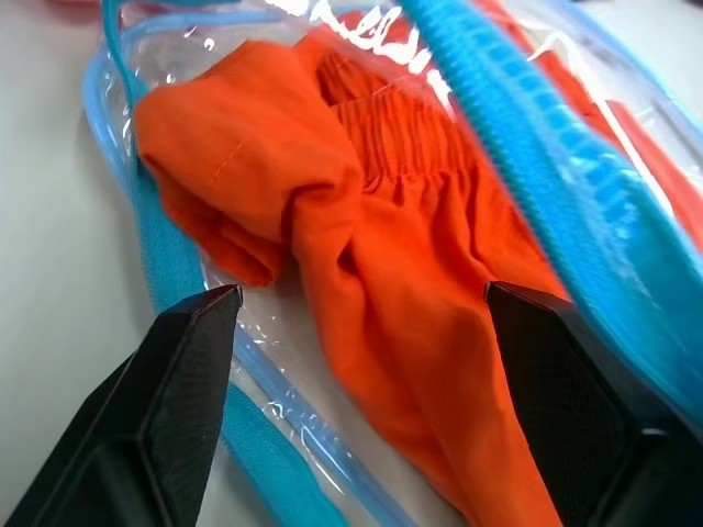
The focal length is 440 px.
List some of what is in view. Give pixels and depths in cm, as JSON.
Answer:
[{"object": "rumpled bright orange cloth", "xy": [363, 243], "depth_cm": 11.7}]

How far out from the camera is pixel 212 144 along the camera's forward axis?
0.099m

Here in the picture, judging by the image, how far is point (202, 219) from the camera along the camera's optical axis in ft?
0.367

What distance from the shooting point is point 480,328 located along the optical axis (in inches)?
4.03

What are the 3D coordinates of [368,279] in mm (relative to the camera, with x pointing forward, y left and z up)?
(112, -6, -4)

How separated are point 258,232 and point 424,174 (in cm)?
6.5

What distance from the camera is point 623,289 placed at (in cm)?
9.0

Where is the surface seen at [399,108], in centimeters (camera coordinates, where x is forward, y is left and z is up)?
(14.9, -1.9, 5.3)

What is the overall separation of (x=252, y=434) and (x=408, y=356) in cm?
4.4

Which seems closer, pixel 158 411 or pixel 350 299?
pixel 158 411

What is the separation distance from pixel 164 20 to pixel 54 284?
95 millimetres

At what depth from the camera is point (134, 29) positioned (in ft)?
0.464

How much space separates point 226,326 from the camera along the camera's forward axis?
8.7cm

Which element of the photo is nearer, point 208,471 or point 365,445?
point 208,471

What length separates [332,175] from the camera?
104 millimetres

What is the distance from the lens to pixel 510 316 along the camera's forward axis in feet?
0.282

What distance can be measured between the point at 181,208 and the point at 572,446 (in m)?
0.098

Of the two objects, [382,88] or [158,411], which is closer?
[158,411]
